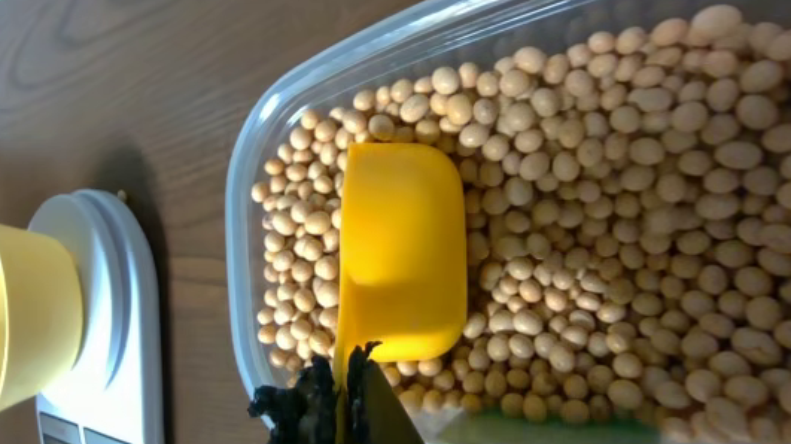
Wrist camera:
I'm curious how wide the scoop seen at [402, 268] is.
Roughly 3.3 cm

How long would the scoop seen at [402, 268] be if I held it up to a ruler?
Roughly 5.7 cm

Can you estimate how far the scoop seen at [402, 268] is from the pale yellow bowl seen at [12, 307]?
Roughly 22.8 cm

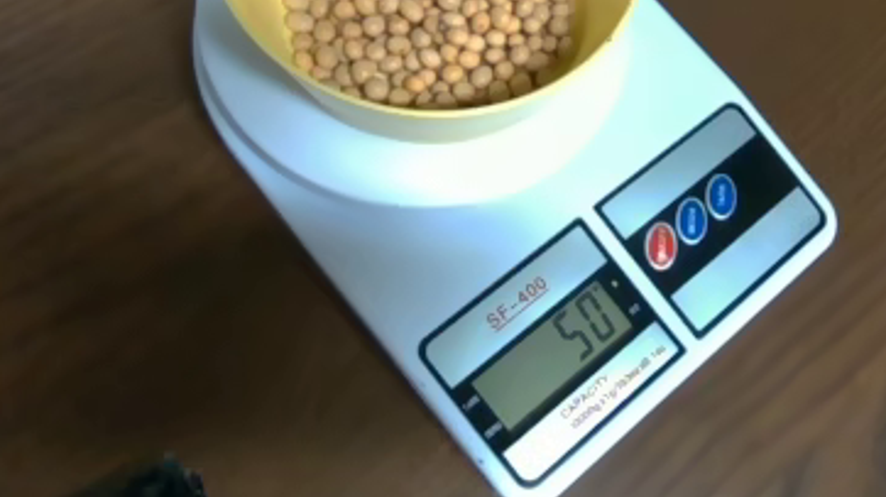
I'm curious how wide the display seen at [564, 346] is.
Roughly 1.9 cm

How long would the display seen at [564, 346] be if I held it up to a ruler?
Roughly 5.1 cm

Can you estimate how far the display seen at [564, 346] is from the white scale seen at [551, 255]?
Roughly 2.9 cm

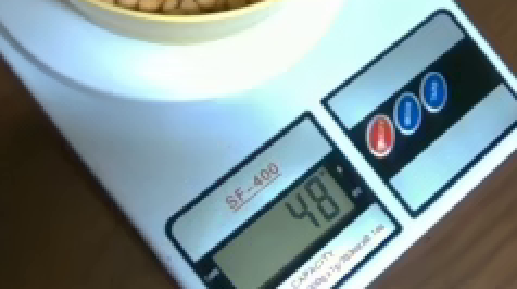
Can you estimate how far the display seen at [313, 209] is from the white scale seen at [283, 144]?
Roughly 2.6 cm

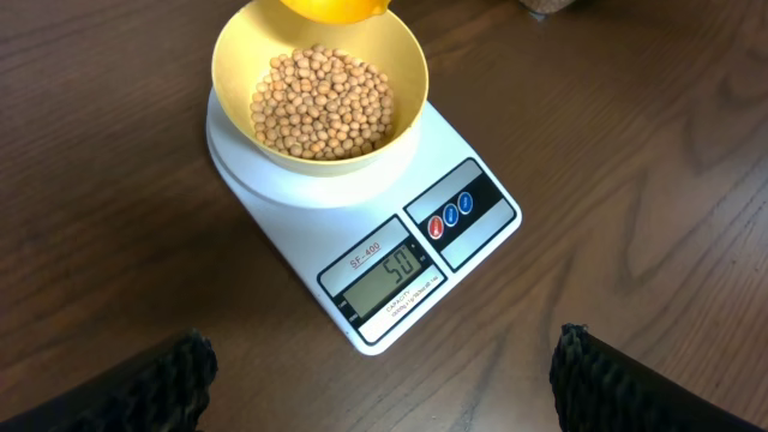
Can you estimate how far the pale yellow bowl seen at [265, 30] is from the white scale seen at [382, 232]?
Roughly 14.5 cm

